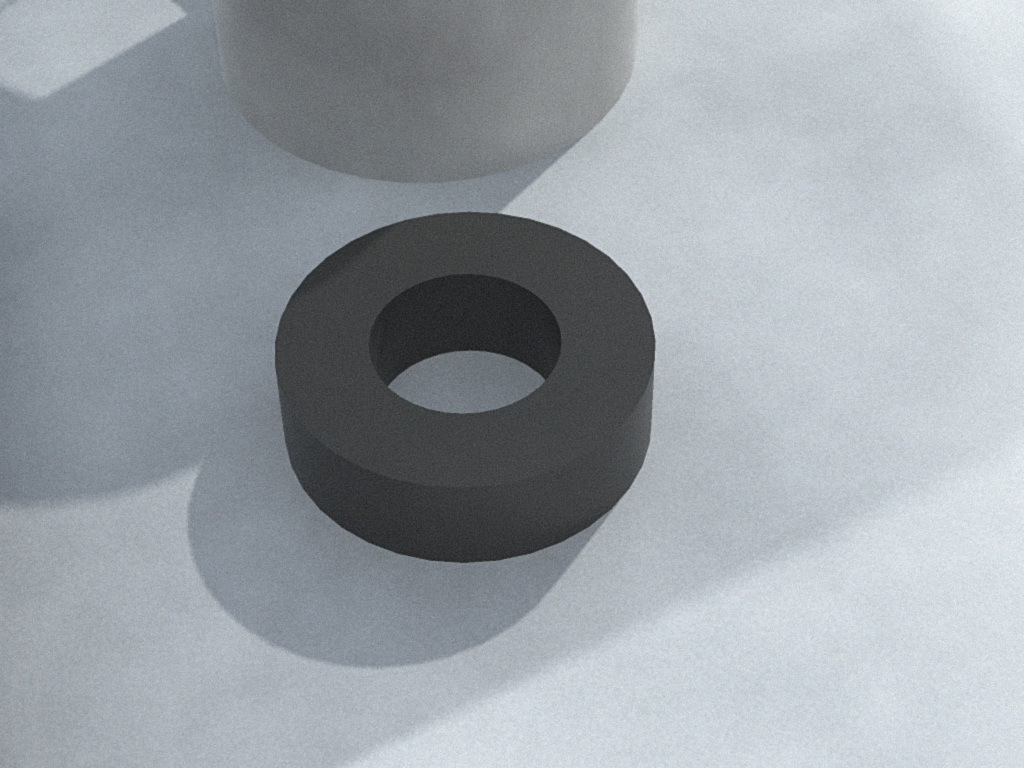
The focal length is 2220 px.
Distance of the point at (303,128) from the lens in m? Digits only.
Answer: 0.422
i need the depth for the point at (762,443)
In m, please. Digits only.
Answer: 0.378
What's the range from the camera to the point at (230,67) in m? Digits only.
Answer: 0.432
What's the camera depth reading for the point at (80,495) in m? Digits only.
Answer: 0.372
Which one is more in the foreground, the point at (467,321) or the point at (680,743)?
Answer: point at (680,743)
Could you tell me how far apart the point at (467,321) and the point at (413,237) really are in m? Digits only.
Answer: 0.017
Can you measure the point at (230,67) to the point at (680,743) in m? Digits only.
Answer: 0.170
